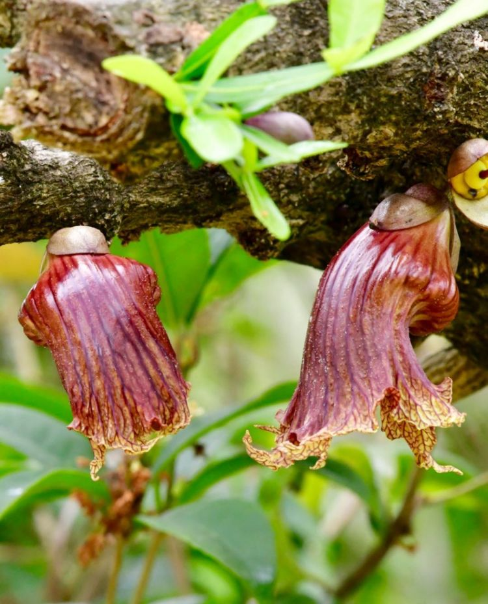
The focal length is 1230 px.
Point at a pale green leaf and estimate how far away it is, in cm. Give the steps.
Pixel: (302, 151)
Edges: (257, 164), (346, 143)
Span in pixels = √((346 − 257)² + (164 − 143)²) = 91 px
Actual span ≈ 1.9 cm
Distance = focal length × actual span / span in pixels = 1230 × 1.9 / 91 = 25.7 cm
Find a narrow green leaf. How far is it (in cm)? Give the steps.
Pixel: (265, 86)
Edges: (185, 90), (333, 74)
Span in pixels = √((333 − 185)² + (90 − 74)²) = 149 px
Actual span ≈ 3.0 cm
Distance = focal length × actual span / span in pixels = 1230 × 3.0 / 149 = 24.8 cm
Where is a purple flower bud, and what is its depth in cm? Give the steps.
Pixel: (283, 126)
Edges: (246, 119), (313, 132)
Span in pixels = √((313 − 246)² + (132 − 119)²) = 68 px
Actual span ≈ 1.6 cm
Distance = focal length × actual span / span in pixels = 1230 × 1.6 / 68 = 28.9 cm
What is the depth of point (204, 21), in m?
0.28
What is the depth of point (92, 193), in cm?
31.8
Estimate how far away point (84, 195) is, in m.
0.32
